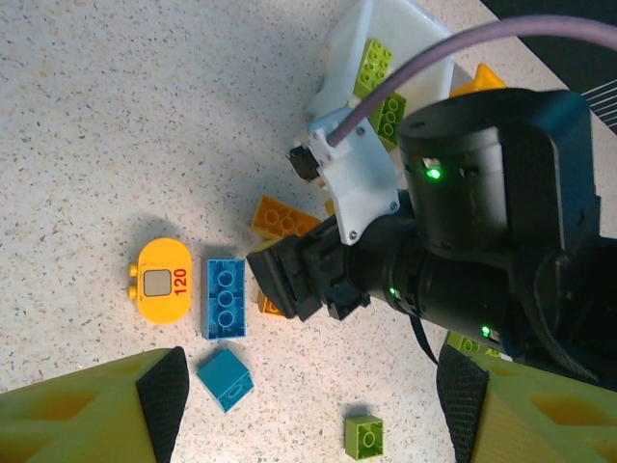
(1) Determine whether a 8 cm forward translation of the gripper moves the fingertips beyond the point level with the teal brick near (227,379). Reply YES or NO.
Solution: NO
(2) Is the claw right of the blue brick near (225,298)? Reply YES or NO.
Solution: YES
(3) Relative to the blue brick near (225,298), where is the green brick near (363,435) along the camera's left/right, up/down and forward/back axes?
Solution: right 12.0 cm, down 13.6 cm and forward 4.1 cm
